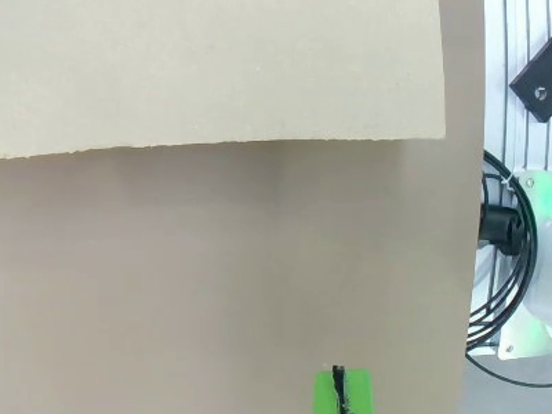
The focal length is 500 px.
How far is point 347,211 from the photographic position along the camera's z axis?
398 millimetres

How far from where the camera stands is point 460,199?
41.4 centimetres

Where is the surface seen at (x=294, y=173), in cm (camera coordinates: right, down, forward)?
(1.4, -2.6, 38.4)

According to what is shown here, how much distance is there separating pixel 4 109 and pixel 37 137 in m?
0.024

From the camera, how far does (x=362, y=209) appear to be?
40.0cm

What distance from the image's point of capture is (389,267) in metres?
0.415

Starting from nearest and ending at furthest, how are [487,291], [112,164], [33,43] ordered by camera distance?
[33,43] → [112,164] → [487,291]

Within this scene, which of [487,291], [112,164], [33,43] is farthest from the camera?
[487,291]

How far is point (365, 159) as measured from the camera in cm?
39.2

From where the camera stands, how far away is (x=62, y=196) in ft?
1.167

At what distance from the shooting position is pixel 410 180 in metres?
0.402

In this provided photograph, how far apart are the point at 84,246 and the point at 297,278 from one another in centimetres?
17.1

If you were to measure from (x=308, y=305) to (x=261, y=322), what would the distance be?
0.041m

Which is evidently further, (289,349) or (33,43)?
(289,349)

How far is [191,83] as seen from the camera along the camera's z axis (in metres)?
0.231

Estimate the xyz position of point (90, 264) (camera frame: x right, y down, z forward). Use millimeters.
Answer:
(-144, 42, 370)

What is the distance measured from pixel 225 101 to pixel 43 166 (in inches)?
7.47

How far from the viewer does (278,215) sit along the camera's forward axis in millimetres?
389

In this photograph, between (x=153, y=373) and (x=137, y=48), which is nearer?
(x=137, y=48)

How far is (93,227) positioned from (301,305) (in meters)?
0.179

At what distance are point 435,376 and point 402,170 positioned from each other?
20.4 cm

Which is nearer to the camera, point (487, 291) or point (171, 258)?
point (171, 258)

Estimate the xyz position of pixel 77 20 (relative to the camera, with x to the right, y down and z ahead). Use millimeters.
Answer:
(-96, -93, 221)
